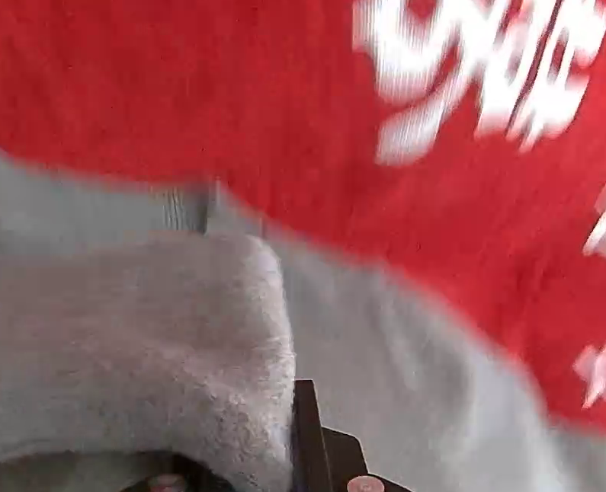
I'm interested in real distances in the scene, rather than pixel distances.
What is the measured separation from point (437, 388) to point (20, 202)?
0.260 meters

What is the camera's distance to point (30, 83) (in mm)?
166

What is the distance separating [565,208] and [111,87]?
0.382 meters

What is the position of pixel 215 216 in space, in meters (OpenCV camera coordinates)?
(-0.046, -0.016, 0.245)

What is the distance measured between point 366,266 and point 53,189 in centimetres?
19.8

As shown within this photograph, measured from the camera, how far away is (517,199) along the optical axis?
346mm

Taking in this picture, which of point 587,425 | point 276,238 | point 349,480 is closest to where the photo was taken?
point 349,480

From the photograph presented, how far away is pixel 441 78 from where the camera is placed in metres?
0.250

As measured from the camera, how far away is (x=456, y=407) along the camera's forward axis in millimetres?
276

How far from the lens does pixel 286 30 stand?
20.0 centimetres

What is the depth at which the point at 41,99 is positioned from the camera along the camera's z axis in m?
0.172

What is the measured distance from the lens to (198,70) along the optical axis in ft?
0.642

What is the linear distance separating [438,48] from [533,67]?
3.38 inches

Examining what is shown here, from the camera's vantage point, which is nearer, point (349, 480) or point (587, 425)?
point (349, 480)

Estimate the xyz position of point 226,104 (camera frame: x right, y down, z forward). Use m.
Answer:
(-0.035, -0.067, 0.212)

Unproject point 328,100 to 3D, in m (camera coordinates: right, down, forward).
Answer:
(0.014, -0.075, 0.233)

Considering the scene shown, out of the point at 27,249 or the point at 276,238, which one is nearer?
the point at 27,249

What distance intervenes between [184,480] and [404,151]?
236 mm

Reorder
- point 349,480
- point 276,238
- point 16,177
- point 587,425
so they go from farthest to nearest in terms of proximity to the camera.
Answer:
point 587,425
point 276,238
point 16,177
point 349,480

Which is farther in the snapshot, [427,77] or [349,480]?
[427,77]

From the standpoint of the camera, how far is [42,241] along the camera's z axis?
0.642ft

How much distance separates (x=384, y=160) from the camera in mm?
271

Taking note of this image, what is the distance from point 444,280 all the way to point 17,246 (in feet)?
0.953
